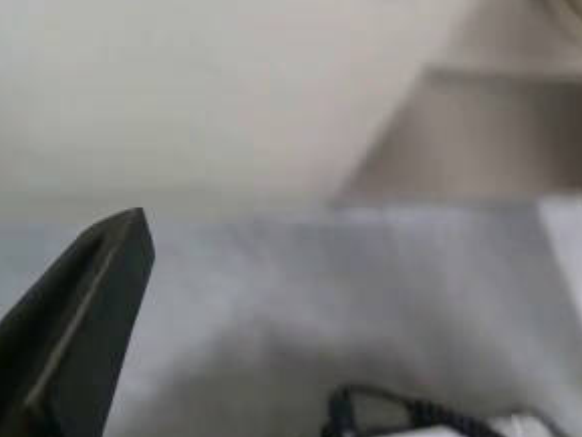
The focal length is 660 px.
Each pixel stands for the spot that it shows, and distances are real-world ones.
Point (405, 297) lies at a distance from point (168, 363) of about 12.8 in.
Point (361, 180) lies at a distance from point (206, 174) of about 7.6 in.
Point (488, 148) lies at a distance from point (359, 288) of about 9.8 in.
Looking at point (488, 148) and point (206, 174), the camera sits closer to point (206, 174).
